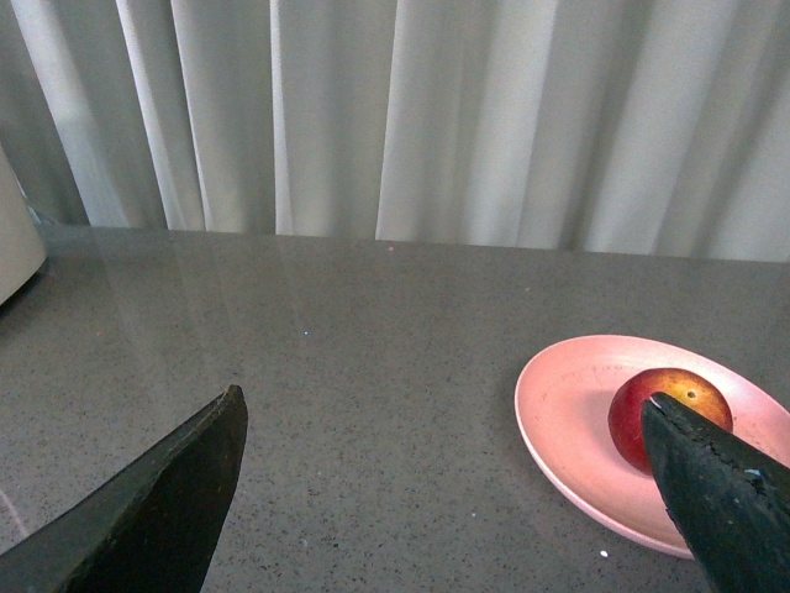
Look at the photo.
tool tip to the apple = 327 mm.
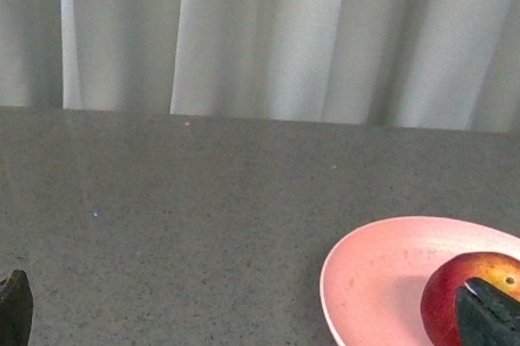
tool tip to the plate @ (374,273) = 386 mm.
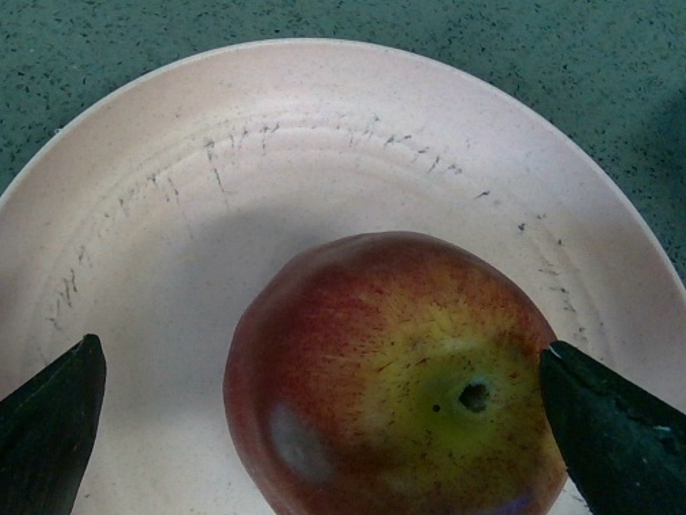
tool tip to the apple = 18 mm.
